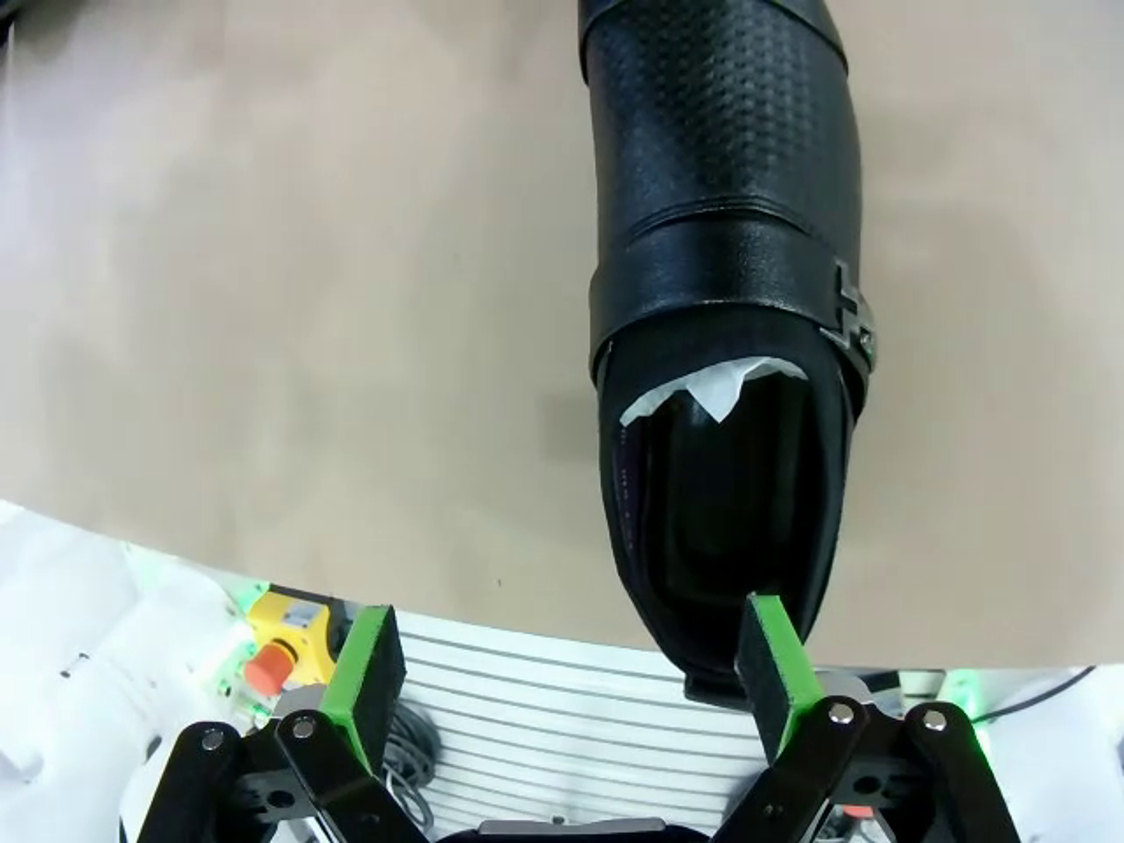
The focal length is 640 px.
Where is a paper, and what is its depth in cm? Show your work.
Position in the image: (703, 392)
Endpoints: (701, 368), (721, 421)
Size in pixels = √((721 - 701)² + (421 - 368)²) = 57 px
Real size ≈ 1.2 cm
Depth = focal length × real size / size in pixels = 640 × 1.2 / 57 = 13.5 cm
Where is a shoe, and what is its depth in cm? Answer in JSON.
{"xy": [720, 211], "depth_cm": 14.0}
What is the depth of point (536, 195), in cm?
22.4
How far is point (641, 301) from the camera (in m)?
0.143
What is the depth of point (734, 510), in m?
0.164
